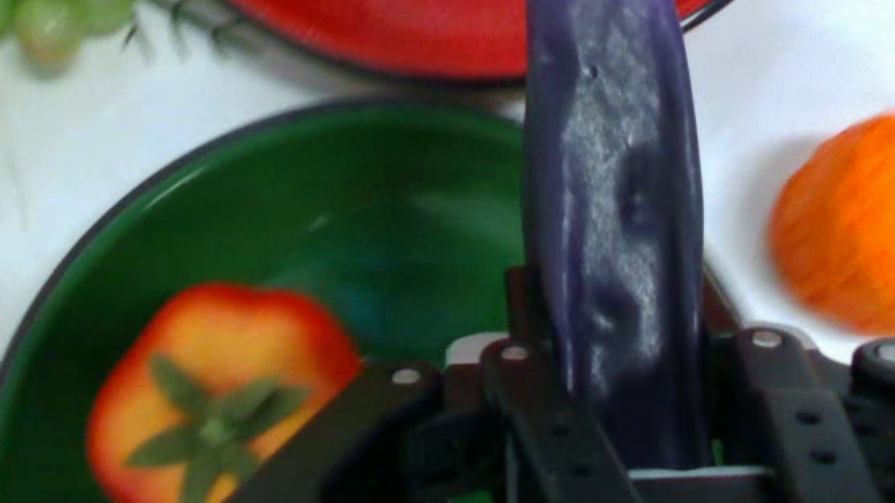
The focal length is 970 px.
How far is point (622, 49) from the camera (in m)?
0.170
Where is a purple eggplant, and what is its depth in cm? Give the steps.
Position in the image: (613, 159)
Endpoints: (526, 148), (696, 142)
Size in the image = sqrt((696 - 526)^2 + (148 - 142)^2) = 170 px
Actual size ≈ 2.9 cm
Depth = focal length * actual size / size in the image = 970 * 2.9 / 170 = 16.5 cm
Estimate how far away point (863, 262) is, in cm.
25.5
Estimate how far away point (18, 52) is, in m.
0.307
